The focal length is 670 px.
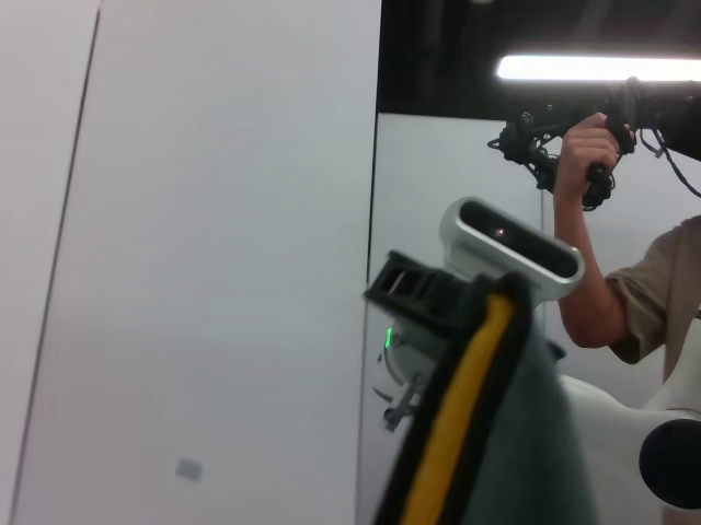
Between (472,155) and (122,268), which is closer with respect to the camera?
(122,268)

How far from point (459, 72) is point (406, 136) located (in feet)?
9.077

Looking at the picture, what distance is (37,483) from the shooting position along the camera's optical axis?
760mm

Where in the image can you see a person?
(615, 284)

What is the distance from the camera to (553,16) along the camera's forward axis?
12.473 ft

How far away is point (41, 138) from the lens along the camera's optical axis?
0.774m

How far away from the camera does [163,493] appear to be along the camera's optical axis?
2.538 feet

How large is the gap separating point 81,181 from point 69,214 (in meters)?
0.046

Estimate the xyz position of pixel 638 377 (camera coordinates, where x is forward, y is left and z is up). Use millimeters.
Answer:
(1389, -608, -232)

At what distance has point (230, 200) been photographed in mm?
857

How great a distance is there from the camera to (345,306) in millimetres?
844

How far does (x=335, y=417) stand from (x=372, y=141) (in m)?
0.365

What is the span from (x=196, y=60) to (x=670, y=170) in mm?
1105

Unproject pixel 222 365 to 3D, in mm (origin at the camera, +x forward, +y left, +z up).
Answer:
(812, 146, -122)

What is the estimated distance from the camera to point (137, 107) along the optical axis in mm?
869

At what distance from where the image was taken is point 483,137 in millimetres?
1524

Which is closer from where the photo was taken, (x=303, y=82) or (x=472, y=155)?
(x=303, y=82)
